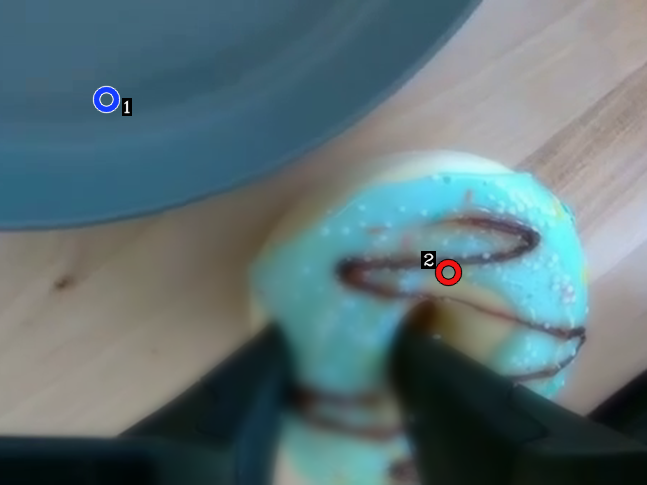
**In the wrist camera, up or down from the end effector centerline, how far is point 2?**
up: 25 millimetres

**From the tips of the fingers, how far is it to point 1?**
roughly 70 millimetres

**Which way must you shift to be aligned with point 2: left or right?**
right

